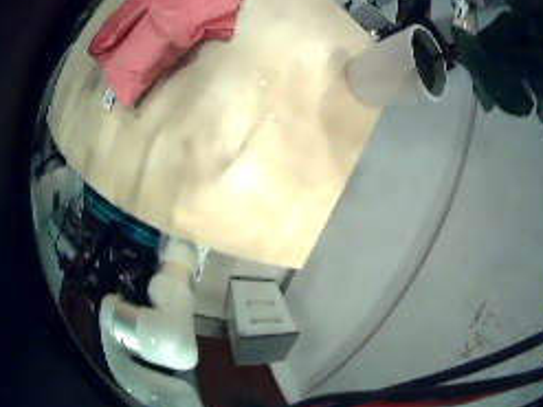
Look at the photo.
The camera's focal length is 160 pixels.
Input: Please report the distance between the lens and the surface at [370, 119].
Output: 39.1 centimetres.
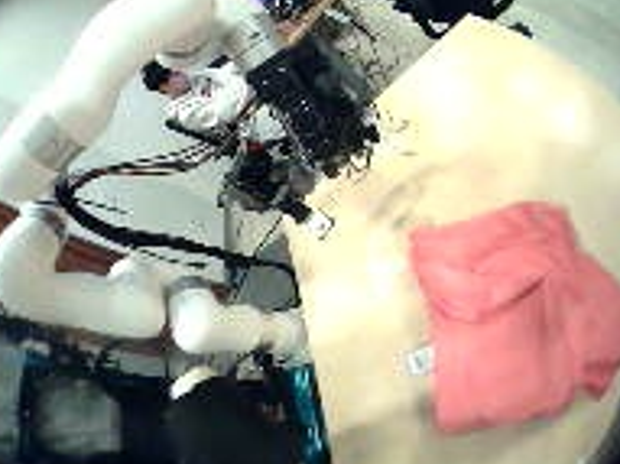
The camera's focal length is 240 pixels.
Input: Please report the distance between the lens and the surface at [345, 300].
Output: 49.9 centimetres.
